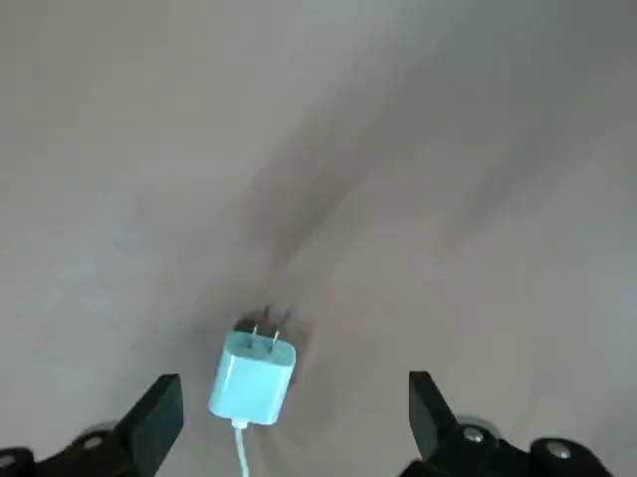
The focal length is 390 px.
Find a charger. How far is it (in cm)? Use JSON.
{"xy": [257, 363], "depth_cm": 21.7}
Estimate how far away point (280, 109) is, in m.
0.203
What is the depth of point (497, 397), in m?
0.273
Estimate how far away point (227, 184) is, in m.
0.213
